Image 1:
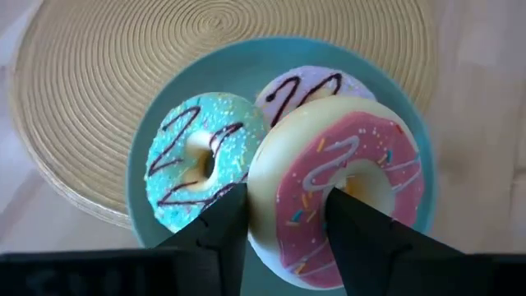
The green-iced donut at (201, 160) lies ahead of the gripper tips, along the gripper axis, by 0.049m.
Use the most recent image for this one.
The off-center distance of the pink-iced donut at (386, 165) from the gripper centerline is 0.039m to the right.
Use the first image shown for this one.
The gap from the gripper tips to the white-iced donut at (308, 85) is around 0.090m.
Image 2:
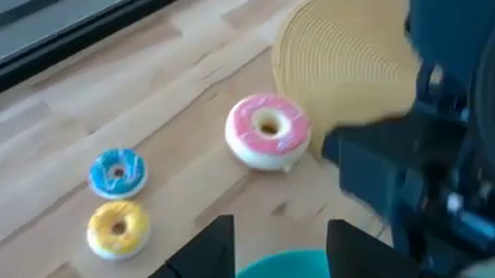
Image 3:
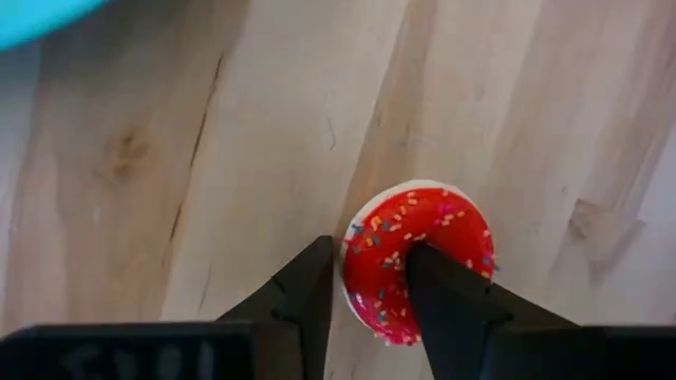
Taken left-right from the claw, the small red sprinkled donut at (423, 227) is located 0.014m to the right.
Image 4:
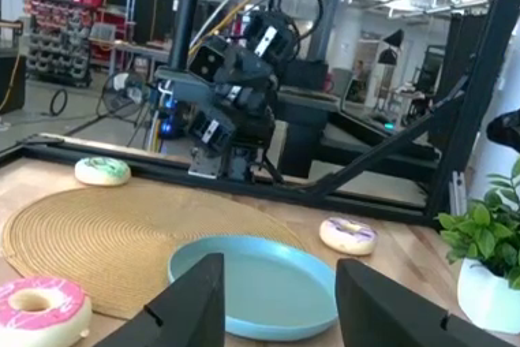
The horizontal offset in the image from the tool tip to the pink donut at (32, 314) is 0.179m to the left.
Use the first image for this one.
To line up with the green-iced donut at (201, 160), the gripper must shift left.
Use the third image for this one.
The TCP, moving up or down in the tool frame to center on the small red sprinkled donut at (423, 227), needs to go 0.011m up.
